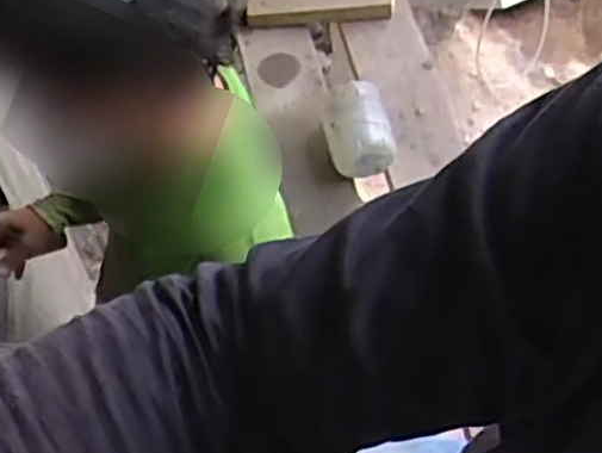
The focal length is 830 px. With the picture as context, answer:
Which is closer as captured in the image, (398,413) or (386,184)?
(398,413)

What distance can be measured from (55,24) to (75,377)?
2.110ft

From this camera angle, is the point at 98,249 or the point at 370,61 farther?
the point at 98,249

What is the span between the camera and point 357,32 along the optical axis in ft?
4.043

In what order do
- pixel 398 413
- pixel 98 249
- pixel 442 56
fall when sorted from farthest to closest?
pixel 442 56 → pixel 98 249 → pixel 398 413

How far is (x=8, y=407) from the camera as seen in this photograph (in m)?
0.289

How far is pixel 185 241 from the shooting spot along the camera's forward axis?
1.282 metres

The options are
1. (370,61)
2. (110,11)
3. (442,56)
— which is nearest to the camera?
(110,11)

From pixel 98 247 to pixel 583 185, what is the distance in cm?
222.4

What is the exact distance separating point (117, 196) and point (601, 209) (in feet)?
3.315

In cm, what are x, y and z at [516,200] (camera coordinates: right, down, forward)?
(7.3, -0.9, 27.9)

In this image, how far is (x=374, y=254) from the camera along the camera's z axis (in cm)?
29.8

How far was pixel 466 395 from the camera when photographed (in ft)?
0.995

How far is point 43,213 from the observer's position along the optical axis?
1.221 metres

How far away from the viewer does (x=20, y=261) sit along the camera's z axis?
1229 mm

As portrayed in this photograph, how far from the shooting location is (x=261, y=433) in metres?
0.322

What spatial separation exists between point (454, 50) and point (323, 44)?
1.458 ft

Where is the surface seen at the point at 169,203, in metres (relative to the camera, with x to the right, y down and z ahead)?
(-0.192, -0.034, 1.202)

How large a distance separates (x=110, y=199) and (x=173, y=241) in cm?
12.6

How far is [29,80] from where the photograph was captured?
3.241 feet

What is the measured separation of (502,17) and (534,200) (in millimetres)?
2721

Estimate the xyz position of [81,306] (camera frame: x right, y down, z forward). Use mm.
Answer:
(-565, 207, 2119)

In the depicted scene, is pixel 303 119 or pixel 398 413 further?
pixel 303 119
